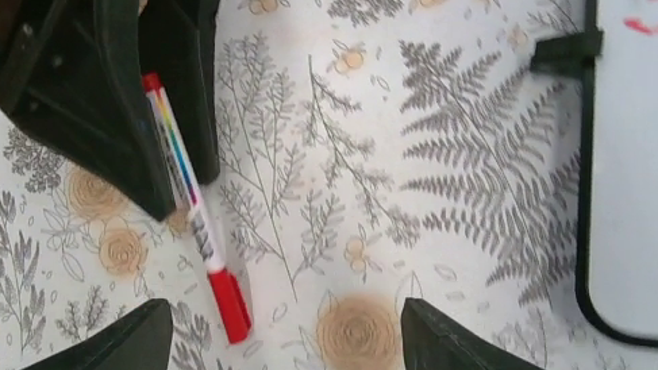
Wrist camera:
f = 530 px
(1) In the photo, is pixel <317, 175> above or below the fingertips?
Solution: Above
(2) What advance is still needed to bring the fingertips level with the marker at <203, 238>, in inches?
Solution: ~4 inches
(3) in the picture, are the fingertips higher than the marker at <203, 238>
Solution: No
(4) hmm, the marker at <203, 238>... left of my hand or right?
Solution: Left
